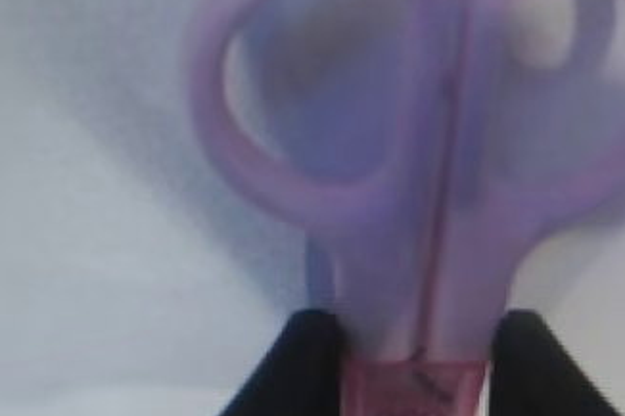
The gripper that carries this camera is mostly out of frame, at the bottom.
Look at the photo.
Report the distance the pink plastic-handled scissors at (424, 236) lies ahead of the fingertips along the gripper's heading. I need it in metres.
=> Approximately 0.008 metres
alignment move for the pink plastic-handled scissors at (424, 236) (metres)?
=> 0.001 metres right and 0.020 metres up
